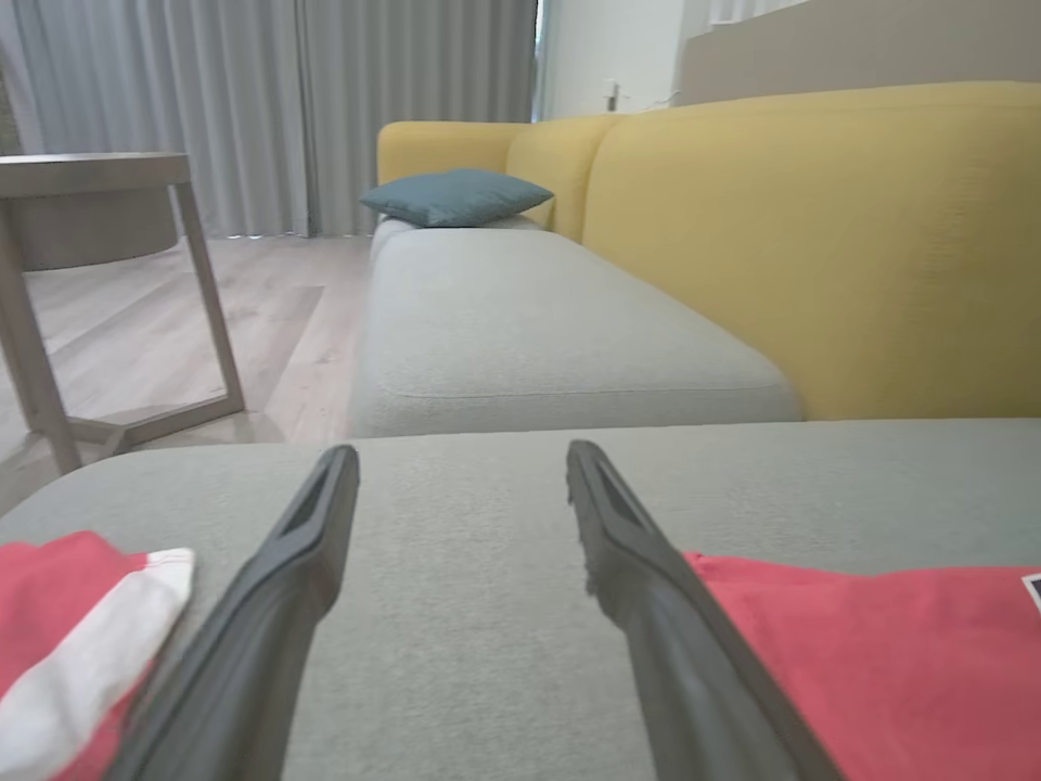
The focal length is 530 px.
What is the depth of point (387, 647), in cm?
24.6
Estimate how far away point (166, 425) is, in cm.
115.1
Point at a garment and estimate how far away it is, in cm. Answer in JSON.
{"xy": [903, 662], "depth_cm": 19.6}
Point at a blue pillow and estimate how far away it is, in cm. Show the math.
Pixel: (454, 196)
Edge pixels: (360, 200), (552, 196)
Apparent size = sqrt((552 - 360)^2 + (200 - 196)^2) = 192 px
Real size: about 64.3 cm
Distance = focal length * real size / apparent size = 530 * 64.3 / 192 = 177.5 cm
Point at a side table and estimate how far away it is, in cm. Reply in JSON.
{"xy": [37, 196], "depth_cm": 73.8}
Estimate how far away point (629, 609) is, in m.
0.079
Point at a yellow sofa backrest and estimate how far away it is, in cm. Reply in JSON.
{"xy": [851, 240], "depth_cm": 61.9}
